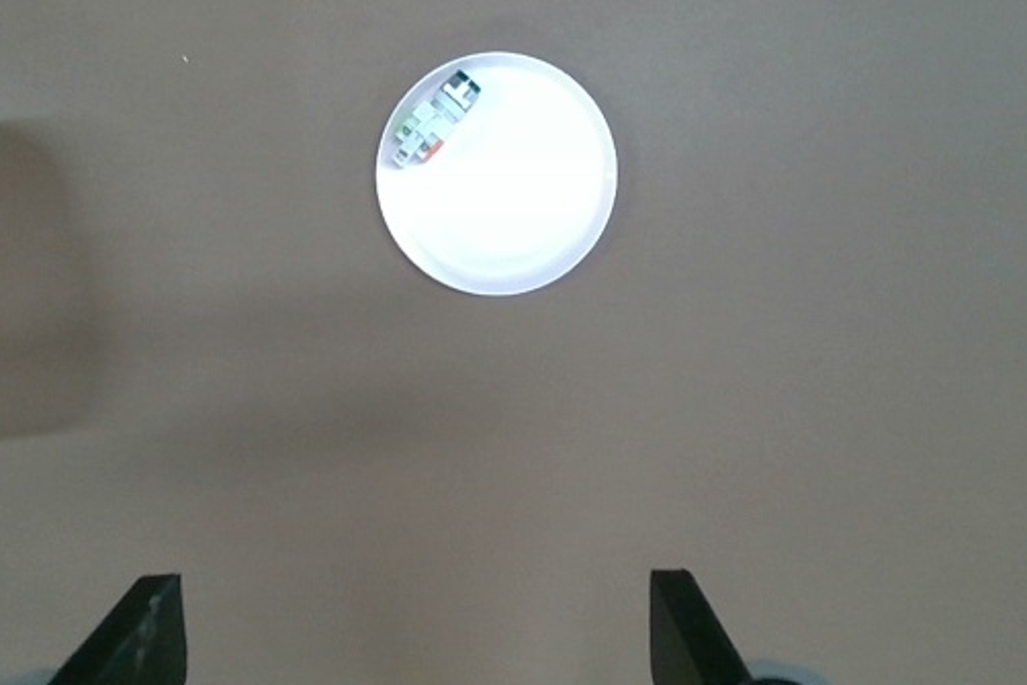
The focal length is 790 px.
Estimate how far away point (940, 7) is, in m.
0.597
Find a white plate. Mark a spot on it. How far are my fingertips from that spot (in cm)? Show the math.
Where the fingertips would meet: at (416, 587), depth ≈ 16.4 cm
White plate: at (526, 225), depth ≈ 62.5 cm
Ahead = object depth − fingertip depth = 62.5 − 16.4 = 46.1 cm
Right of the fingertips ≈ 5.6 cm
Down from the fingertips ≈ -11.8 cm
Total distance = √(ahead² + right² + down²) = √(46.1² + 5.6² + (-11.8)²) = 47.9 cm
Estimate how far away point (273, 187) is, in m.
0.627
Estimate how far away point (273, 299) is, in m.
0.641
